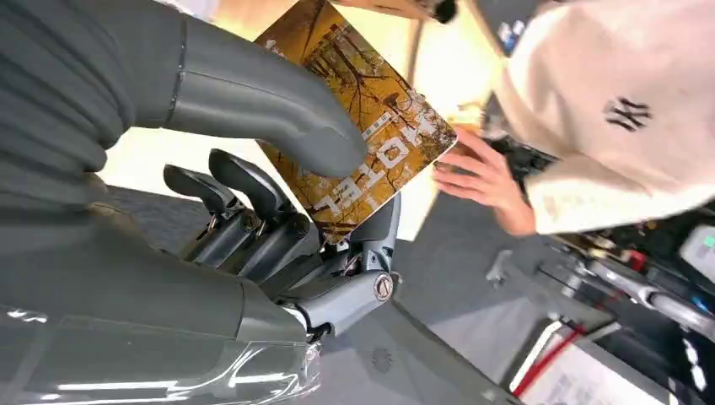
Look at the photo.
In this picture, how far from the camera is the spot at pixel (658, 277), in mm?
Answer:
about 1682 mm
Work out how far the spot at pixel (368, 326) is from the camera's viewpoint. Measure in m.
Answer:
about 1.485 m
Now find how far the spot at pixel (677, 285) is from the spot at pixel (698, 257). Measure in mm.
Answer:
about 205 mm
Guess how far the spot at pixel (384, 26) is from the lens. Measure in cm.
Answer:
about 45.0 cm
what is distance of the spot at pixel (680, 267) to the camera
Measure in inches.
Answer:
about 61.6 in
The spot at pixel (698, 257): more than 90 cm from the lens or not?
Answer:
yes
